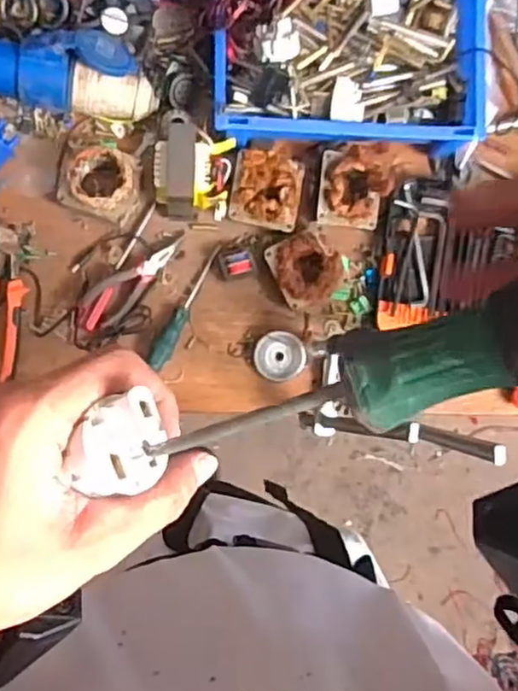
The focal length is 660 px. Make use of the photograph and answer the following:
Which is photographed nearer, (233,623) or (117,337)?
(233,623)

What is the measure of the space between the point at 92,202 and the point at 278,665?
22.68 inches

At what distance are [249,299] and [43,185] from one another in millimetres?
287

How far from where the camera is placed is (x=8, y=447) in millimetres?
214

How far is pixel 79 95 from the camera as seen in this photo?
756 millimetres

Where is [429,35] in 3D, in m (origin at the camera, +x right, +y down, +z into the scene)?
(0.197, -0.357, 0.797)

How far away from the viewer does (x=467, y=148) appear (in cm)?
83.3

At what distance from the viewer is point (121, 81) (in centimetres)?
76.9

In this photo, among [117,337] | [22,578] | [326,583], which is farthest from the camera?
[117,337]

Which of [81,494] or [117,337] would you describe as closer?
[81,494]

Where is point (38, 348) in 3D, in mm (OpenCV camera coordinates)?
(-264, 6, 776)

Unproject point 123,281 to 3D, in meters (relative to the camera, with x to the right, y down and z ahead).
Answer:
(-0.164, -0.074, 0.788)

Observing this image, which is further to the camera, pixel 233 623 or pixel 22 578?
pixel 233 623

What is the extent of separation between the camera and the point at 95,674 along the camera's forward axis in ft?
1.046

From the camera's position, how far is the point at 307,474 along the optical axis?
4.996 feet

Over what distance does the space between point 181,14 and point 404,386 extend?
79.3 cm

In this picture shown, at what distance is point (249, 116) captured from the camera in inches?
30.05

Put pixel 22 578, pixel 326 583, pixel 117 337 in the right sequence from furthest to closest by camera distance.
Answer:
pixel 117 337 → pixel 326 583 → pixel 22 578

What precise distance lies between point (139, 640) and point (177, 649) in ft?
0.084

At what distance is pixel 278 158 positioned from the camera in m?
0.792

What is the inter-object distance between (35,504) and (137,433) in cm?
4.2

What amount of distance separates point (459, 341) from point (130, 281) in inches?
25.98

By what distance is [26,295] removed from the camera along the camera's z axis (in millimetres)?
774
